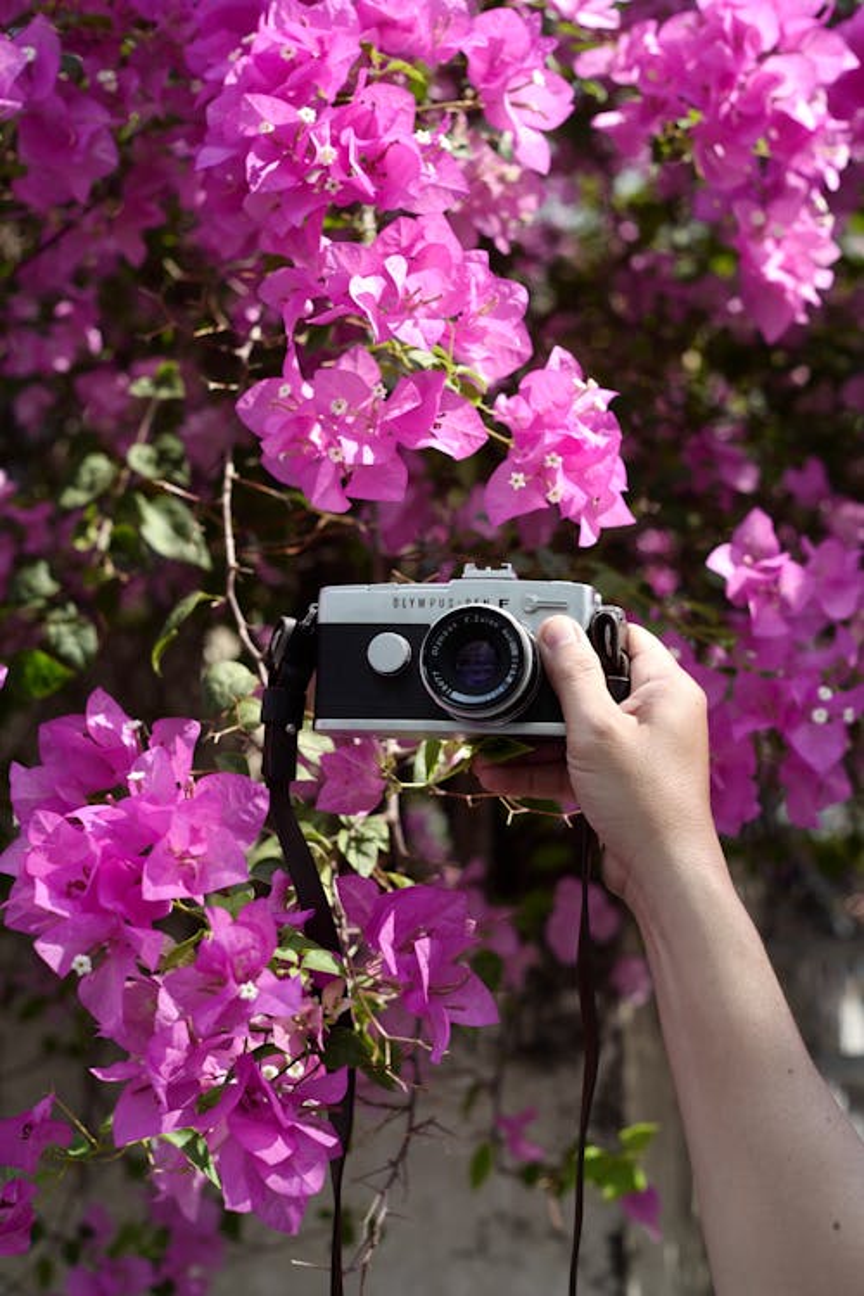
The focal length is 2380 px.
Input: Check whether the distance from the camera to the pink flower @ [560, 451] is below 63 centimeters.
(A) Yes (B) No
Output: B
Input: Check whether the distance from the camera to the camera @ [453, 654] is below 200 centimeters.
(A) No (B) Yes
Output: B
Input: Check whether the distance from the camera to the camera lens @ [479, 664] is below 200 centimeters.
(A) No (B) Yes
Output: B
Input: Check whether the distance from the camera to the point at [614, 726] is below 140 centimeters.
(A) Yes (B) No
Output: A
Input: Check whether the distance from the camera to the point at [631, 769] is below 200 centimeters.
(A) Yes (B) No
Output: A
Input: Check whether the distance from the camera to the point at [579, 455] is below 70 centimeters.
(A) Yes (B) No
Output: B
